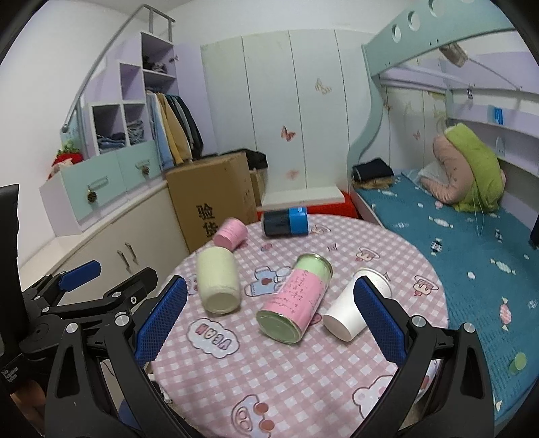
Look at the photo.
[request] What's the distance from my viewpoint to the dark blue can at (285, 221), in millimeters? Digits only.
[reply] 486
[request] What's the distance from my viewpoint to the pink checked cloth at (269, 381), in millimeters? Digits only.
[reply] 199
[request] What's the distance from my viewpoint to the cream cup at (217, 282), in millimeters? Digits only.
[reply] 298
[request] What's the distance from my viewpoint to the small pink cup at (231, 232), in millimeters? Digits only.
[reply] 478
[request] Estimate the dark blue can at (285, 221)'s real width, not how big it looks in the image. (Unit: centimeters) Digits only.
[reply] 6.9
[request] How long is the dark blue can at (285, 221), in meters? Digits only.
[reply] 0.108
